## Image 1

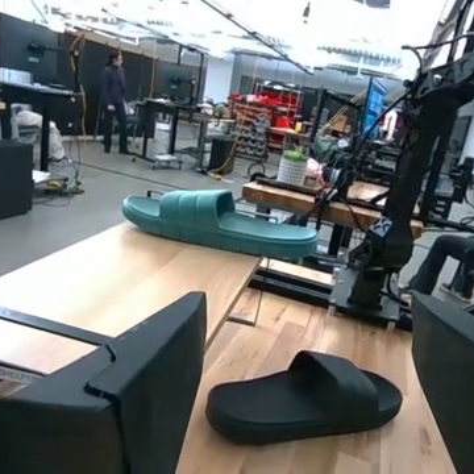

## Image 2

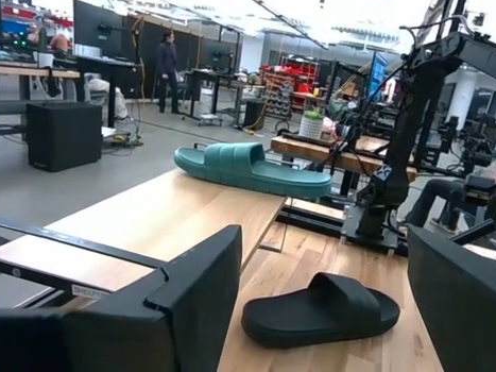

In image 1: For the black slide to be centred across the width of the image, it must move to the left.
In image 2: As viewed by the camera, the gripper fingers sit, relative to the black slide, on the left.
